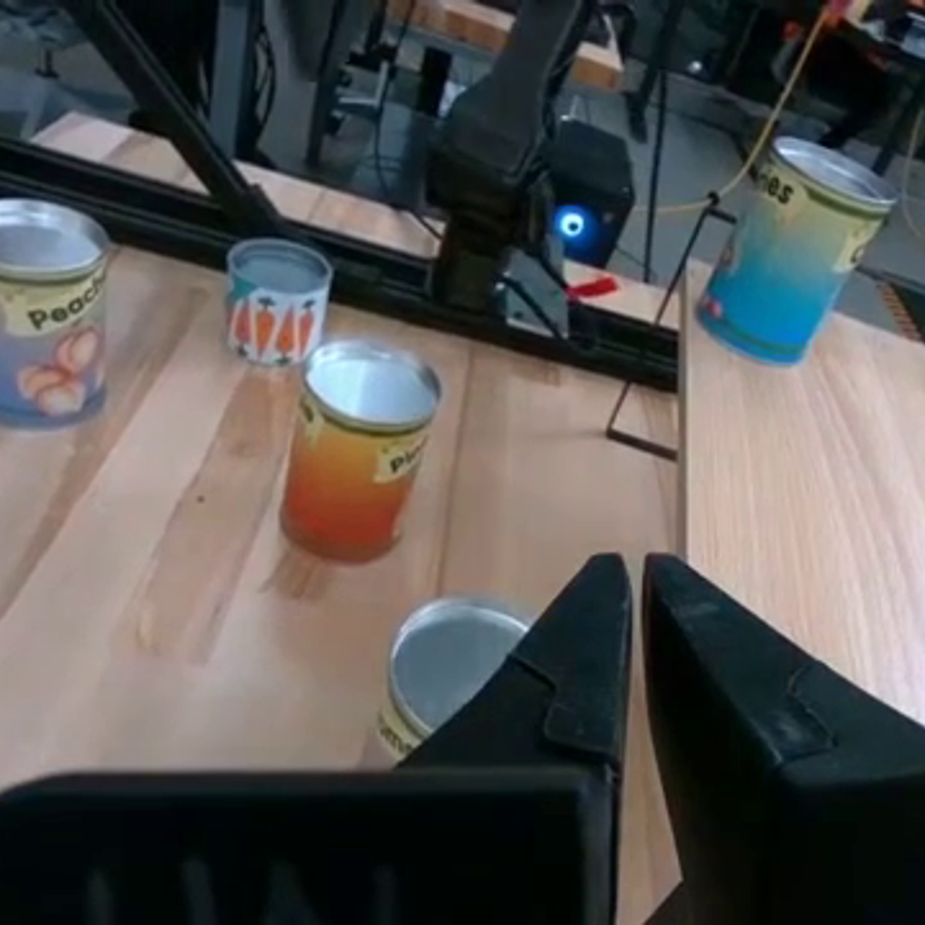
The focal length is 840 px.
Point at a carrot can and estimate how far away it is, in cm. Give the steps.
Location: (373, 394)
Edge pixels: (319, 554), (382, 345)
Apparent size = √((382 − 319)² + (554 − 345)²) = 218 px
Real size ≈ 11.3 cm
Depth = focal length × real size ÷ apparent size = 840 × 11.3 ÷ 218 = 43.5 cm
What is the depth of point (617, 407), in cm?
63.9
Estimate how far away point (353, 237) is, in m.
0.665
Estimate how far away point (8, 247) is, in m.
0.398
